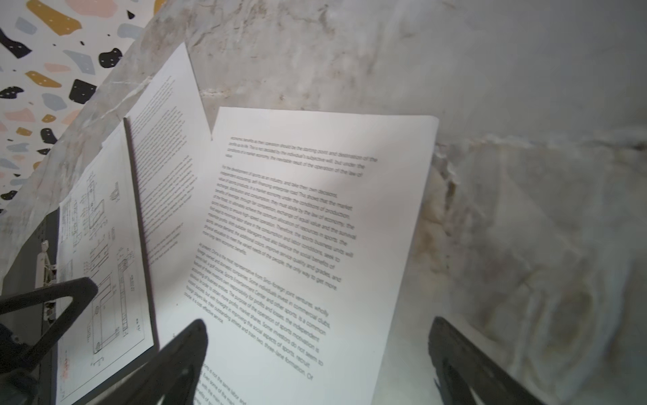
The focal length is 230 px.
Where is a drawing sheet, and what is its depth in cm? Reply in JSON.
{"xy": [109, 336], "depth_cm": 25.3}
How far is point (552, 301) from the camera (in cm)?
10.1
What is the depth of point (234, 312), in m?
0.181
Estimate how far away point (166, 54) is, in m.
0.313
